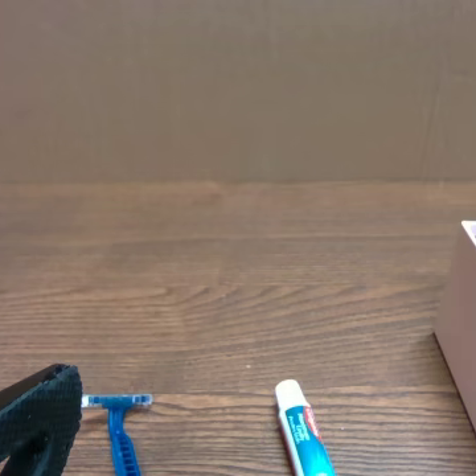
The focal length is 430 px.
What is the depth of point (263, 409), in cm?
28.3
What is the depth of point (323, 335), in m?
0.344
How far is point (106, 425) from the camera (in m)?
0.271
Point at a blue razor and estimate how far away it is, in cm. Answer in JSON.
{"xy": [124, 430], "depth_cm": 26.8}
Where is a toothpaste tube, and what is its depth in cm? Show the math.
Position in the image: (304, 430)
Endpoints: (284, 437), (315, 426)
Span in pixels = √((315 − 284)² + (437 − 426)²) = 33 px
Physical span ≈ 1.9 cm
Distance = focal length × physical span ÷ span in pixels = 430 × 1.9 ÷ 33 = 24.8 cm
